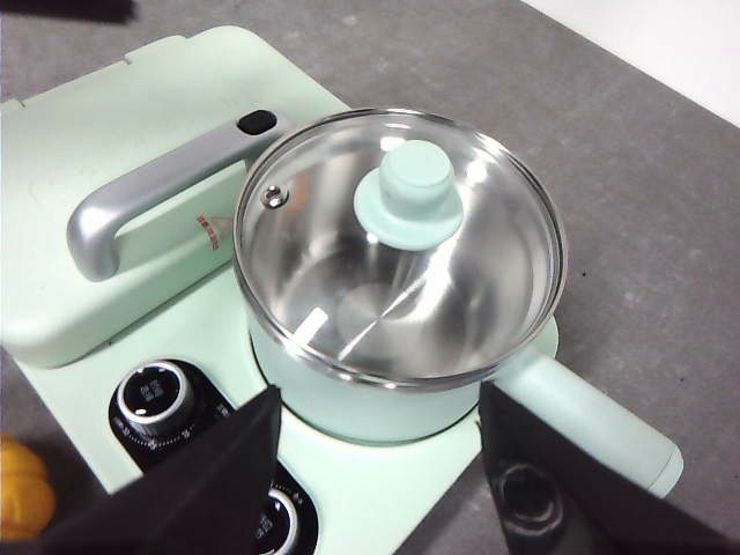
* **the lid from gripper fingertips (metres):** 0.110
